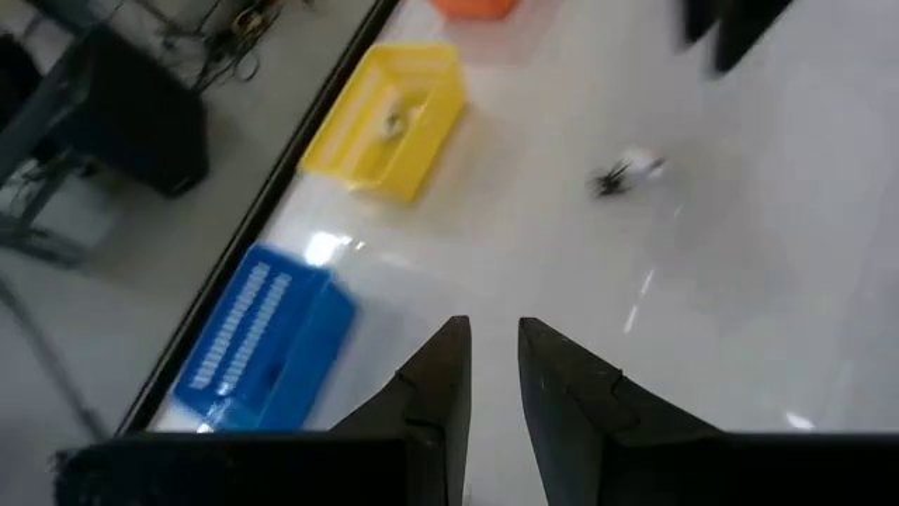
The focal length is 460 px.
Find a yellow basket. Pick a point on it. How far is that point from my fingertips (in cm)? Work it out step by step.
Where the fingertips would meet: pixel (495, 336), depth ≈ 11.0 cm
Yellow basket: pixel (385, 128), depth ≈ 47.6 cm
Ahead = object depth - fingertip depth = 47.6 - 11.0 = 36.6 cm
Right of the fingertips ≈ -8.1 cm
Down from the fingertips ≈ -15.4 cm
Distance = √(ahead² + right² + down²) = √(36.6² + (-8.1)² + (-15.4)²) = 40.5 cm
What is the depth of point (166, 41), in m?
3.01
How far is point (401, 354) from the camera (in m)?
0.37
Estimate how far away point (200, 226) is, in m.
2.14
